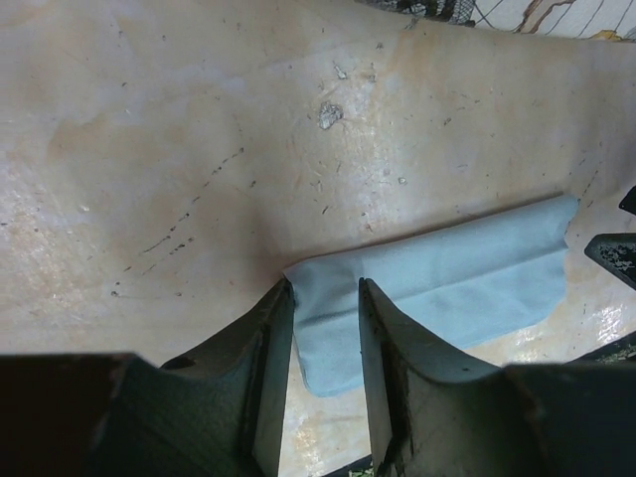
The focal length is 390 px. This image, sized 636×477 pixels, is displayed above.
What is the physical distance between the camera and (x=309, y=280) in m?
0.153

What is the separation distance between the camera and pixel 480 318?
7.32 inches

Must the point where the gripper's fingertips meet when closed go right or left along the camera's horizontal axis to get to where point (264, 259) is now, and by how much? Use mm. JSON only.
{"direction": "left", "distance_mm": 23}

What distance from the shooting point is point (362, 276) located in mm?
159

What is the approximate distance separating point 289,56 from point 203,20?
0.092 ft

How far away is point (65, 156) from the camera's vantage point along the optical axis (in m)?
0.118

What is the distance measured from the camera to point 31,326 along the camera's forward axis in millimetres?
130

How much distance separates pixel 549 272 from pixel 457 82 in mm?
105

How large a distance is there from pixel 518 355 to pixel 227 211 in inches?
6.64

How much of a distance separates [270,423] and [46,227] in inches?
3.75

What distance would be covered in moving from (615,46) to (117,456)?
8.44 inches

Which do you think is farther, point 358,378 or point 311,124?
point 358,378

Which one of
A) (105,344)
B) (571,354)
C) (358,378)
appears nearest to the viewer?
(105,344)

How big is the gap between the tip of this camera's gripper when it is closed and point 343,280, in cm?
1.1

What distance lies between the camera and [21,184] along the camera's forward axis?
11.7 centimetres

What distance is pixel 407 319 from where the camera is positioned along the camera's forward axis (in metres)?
0.104

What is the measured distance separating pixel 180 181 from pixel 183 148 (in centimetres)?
1.1

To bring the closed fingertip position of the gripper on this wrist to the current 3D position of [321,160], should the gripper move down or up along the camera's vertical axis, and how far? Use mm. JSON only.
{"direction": "up", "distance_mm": 48}

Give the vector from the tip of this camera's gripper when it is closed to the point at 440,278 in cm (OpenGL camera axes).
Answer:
(5.1, 0.2, -2.2)

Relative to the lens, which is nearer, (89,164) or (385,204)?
(89,164)

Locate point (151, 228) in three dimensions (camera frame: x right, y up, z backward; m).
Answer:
(-0.058, 0.004, -0.131)

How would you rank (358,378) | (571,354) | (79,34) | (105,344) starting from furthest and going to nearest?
(571,354), (358,378), (105,344), (79,34)

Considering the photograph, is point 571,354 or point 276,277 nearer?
point 276,277

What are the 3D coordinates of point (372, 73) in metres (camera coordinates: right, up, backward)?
(0.017, 0.059, -0.136)

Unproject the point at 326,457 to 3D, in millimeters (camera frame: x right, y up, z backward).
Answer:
(2, -107, -188)

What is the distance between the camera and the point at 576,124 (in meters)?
0.168

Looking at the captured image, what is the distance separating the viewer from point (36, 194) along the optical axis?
11.9 centimetres
